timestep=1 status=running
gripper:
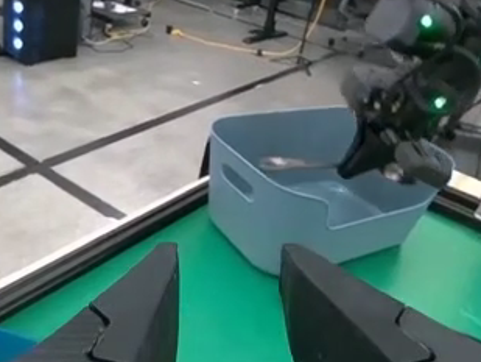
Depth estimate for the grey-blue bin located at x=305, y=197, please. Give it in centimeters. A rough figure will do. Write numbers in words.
forty-seven centimetres
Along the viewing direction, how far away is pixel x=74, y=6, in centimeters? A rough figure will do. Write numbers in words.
three hundred twenty-one centimetres
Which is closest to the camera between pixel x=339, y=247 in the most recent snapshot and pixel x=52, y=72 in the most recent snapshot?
pixel x=339, y=247 in the most recent snapshot
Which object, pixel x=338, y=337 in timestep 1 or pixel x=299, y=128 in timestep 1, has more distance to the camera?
pixel x=299, y=128 in timestep 1
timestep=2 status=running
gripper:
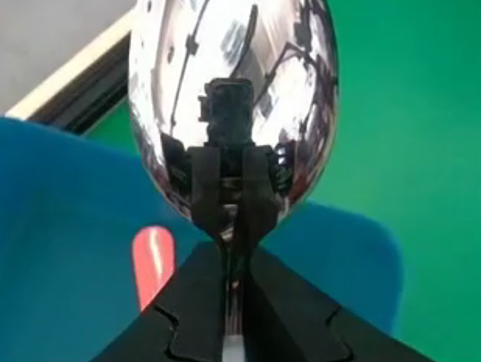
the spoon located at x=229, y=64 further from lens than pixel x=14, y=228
no
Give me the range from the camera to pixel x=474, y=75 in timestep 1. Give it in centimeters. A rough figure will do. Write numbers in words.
fifty-one centimetres
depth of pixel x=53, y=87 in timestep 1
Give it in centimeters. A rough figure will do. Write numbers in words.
two hundred eighty-nine centimetres
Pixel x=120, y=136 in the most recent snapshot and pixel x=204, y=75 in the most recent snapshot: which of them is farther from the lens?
pixel x=120, y=136 in the most recent snapshot
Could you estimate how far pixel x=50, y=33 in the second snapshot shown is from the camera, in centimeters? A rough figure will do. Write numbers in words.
one hundred thirty-one centimetres
